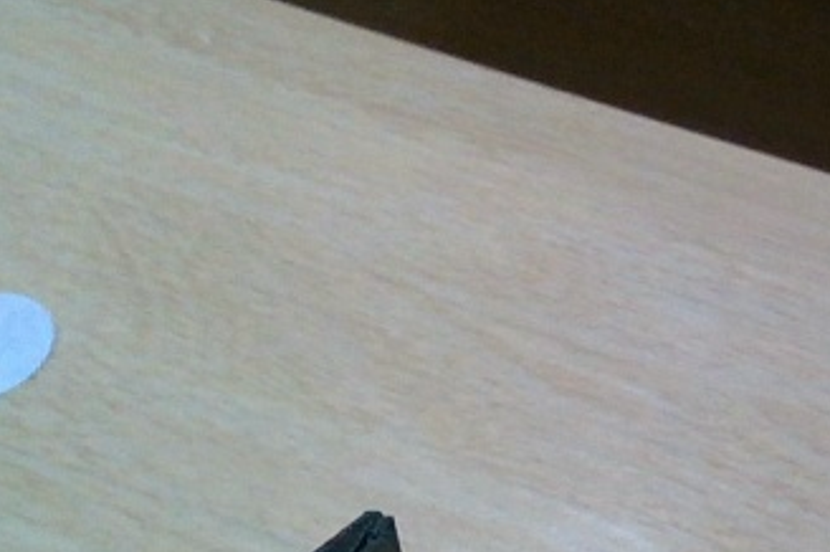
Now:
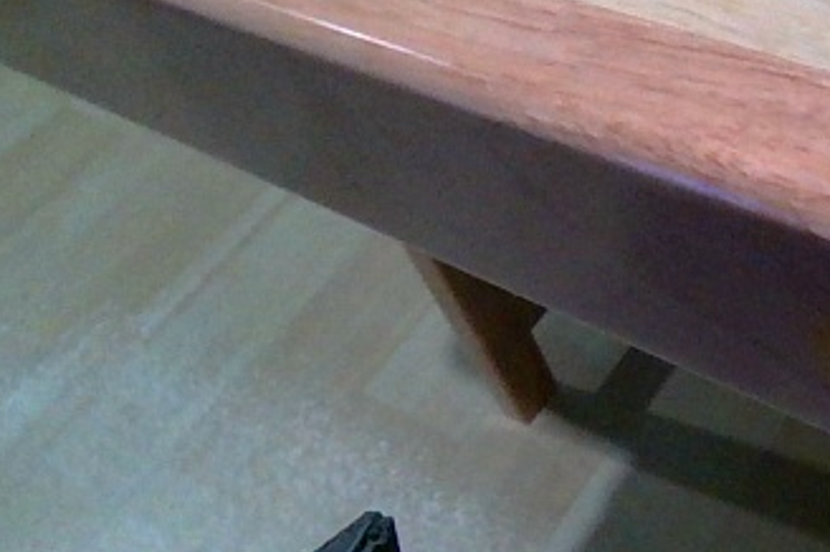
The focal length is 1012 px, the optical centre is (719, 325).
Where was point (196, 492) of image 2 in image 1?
out of view
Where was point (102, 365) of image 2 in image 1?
out of view
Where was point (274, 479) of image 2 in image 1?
out of view
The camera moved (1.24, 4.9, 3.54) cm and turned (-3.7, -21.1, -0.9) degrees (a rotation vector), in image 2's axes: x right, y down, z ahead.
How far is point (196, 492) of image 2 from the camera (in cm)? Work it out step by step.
Same point in image 1: out of view, so can't triangulate
Estimated depth: about 87.2 cm
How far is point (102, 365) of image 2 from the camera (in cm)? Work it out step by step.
Same point in image 1: out of view, so can't triangulate
Estimated depth: about 95.3 cm
